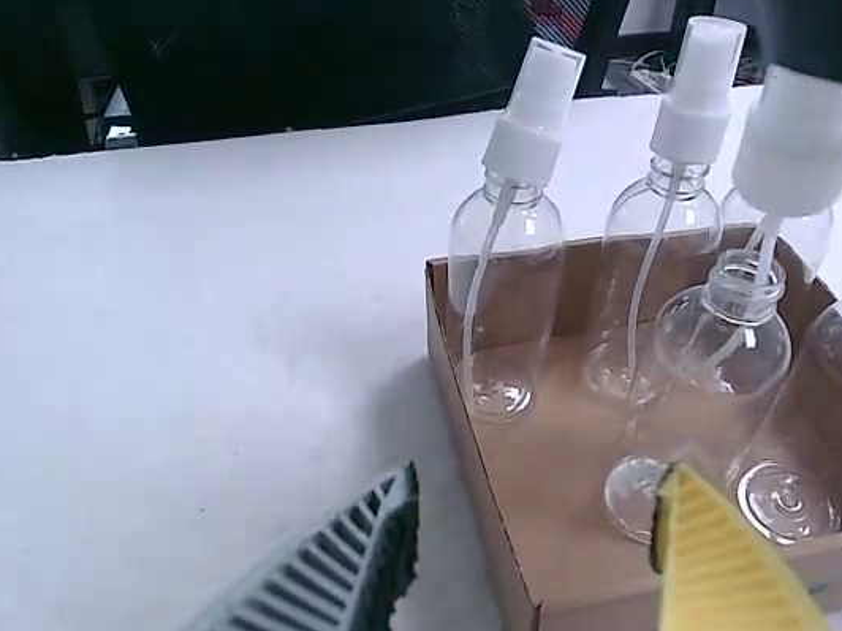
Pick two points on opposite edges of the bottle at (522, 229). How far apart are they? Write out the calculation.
Real size ~ 4.0 cm
Edges: (452, 222), (562, 233)
Size in the image = sqrt((562 - 452)**2 + (233 - 222)**2) = 111 px
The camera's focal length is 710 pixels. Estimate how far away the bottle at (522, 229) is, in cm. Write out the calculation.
Depth = focal length * real size / size in the image = 710 * 4.0 / 111 = 25.6 cm
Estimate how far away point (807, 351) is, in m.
0.231
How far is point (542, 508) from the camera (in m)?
0.282
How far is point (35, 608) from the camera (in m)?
0.249
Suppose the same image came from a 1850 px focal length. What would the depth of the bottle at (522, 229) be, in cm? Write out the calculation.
Depth = focal length * real size / size in the image = 1850 * 4.0 / 111 = 66.7 cm
